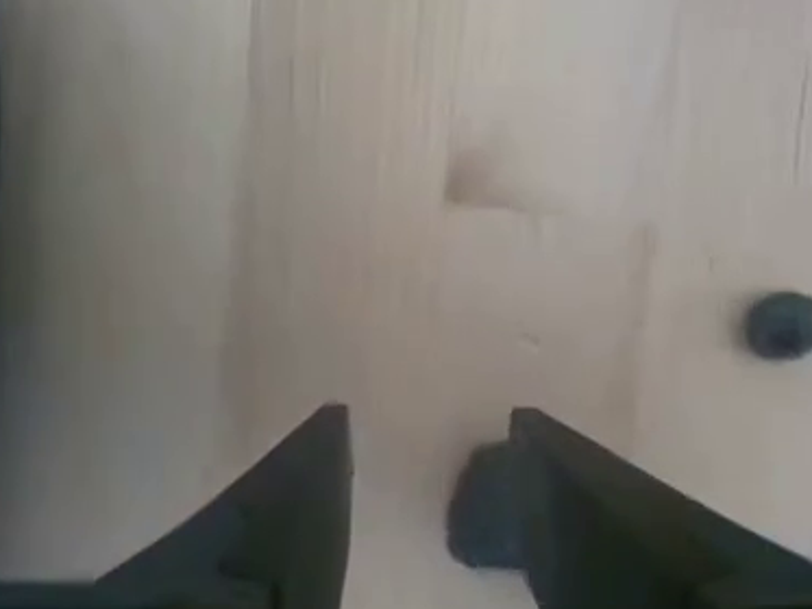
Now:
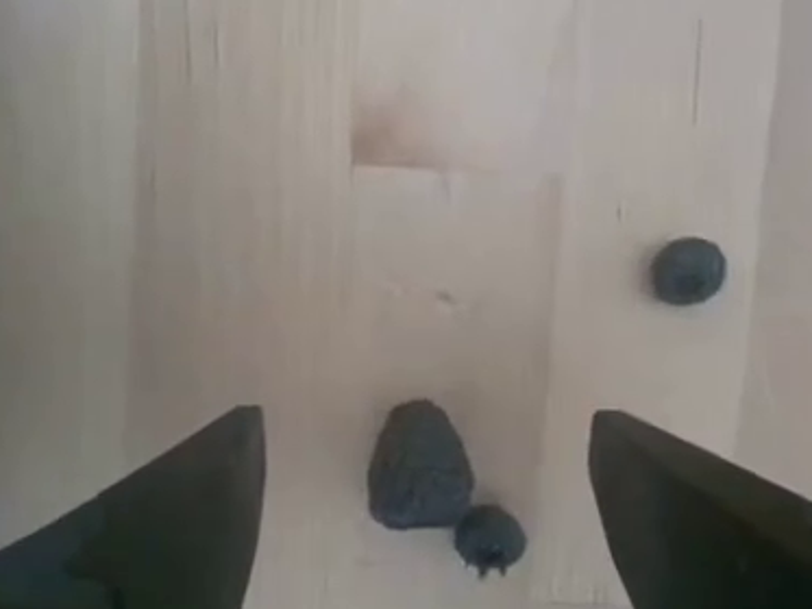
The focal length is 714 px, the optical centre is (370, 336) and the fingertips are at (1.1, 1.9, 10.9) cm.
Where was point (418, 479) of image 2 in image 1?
[496, 520]
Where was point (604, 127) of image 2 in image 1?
[699, 178]
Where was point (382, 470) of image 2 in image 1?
[461, 507]
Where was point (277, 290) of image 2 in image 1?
[367, 322]
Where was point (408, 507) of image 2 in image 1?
[485, 546]
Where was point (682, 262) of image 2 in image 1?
[777, 315]
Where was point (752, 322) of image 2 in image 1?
out of view
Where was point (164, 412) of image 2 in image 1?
[256, 426]
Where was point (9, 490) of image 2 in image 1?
[107, 499]
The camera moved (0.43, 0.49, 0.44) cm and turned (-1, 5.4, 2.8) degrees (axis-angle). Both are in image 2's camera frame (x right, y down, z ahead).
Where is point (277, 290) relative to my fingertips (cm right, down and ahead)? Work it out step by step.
Same point in image 1: (367, 322)
Lens distortion: small
Without the rotation = (367, 322) rotated by (1, -5.4, -2.8) degrees = (298, 311)
Shift in x = 298 - 277 = 21 px
Pixels from centre = 298 - 370 = -72 px
Depth = (focal length · move right - pixels from centre · move ahead) / shift = (714 · 0.43 - (-72) · 0.44) / 21 = (307.02 - (-31.68)) / 21 = 338.7 / 21 = 16.1 cm
Right of the camera = (x - centre x) · depth / focal length = (277 - 370) · 16.1 / 714 = -2.1 cm
Down from the camera = (y - centre y) · depth / focal length = (290 - 336) · 16.1 / 714 = -1.0 cm
Offset = (right, down, depth) - fingertips = (-2.1, -1.0, 16.1) - (1.1, 1.9, 10.9) = (-3.2, -2.9, 5.2) cm
Would the fingertips close on that exact spot? no
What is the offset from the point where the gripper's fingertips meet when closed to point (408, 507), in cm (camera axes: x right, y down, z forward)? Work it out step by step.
Same point in image 1: (485, 546)
Lens distortion: small
Without the rotation = (485, 546) rotated by (1, -5.4, -2.8) degrees = (426, 526)
Shift in y = 526 - 507 = 19 px
Pixels from centre = 526 - 336 = 190 px
Depth = (focal length · move down - pixels from centre · move ahead) / shift = (714 · 0.49 - 190 · 0.44) / 19 = (349.86 - 83.6) / 19 = 266.26 / 19 = 14.0 cm
Right of the camera = (x - centre x) · depth / focal length = (408 - 370) · 14.0 / 714 = 0.7 cm
Down from the camera = (y - centre y) · depth / focal length = (507 - 336) · 14.0 / 714 = 3.4 cm
Offset = (right, down, depth) - fingertips = (0.7, 3.4, 14.0) - (1.1, 1.9, 10.9) = (-0.4, 1.5, 3.1) cm
Would the fingertips close on that exact spot? no
